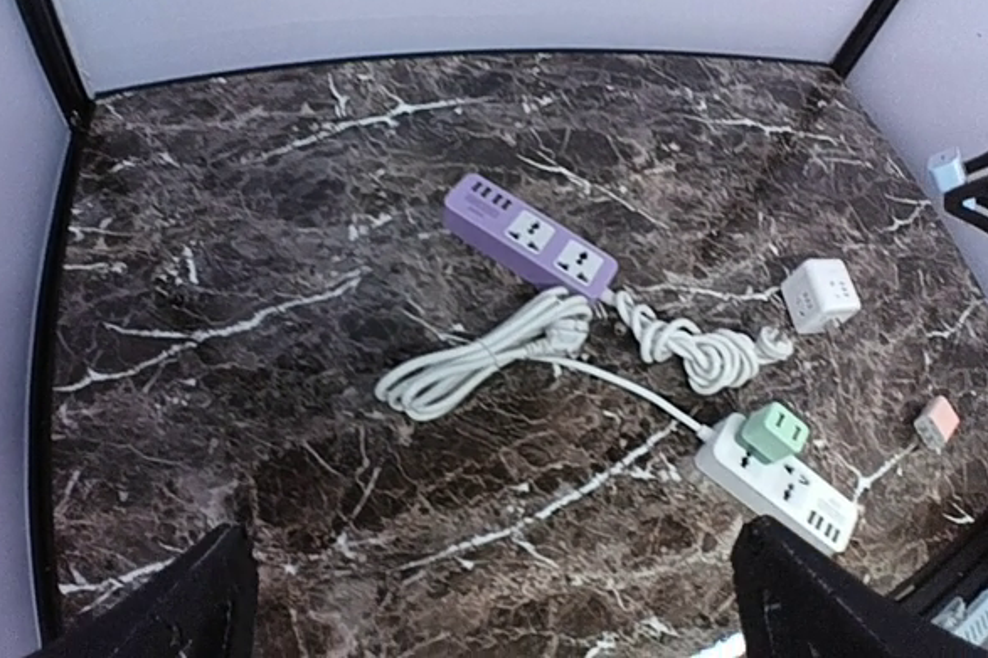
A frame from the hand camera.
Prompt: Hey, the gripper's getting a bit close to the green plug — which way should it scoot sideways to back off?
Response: Left.

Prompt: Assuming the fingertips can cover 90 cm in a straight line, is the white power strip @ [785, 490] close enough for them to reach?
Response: Yes.

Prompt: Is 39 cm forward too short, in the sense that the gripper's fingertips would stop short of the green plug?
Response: No.

